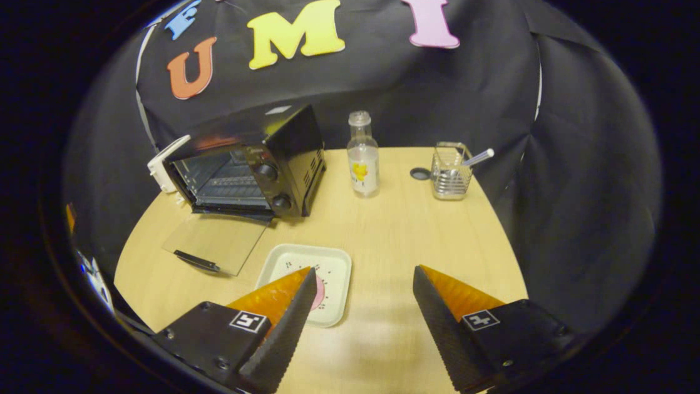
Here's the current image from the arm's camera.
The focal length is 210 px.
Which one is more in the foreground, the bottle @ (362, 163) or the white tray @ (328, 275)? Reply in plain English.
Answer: Between the bottle @ (362, 163) and the white tray @ (328, 275), the lens is nearest to the white tray.
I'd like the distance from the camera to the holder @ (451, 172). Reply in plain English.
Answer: The holder @ (451, 172) appears at a camera distance of 37.0 cm.
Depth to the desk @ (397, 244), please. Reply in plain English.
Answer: Looking through the camera, the desk @ (397, 244) is about 34.4 cm away.
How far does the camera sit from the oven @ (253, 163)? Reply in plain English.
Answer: Measured from the camera, the oven @ (253, 163) is 31.0 cm away.
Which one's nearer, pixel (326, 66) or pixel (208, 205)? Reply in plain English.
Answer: Between pixel (326, 66) and pixel (208, 205), the one closer to the camera is pixel (208, 205).
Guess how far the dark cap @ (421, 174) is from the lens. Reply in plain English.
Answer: Relative to the camera, the dark cap @ (421, 174) sits at a depth of 49.9 cm.
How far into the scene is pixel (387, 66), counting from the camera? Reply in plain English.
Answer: The z-distance from the camera to pixel (387, 66) is 51.7 cm.
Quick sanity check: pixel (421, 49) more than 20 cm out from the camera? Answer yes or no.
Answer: Yes.
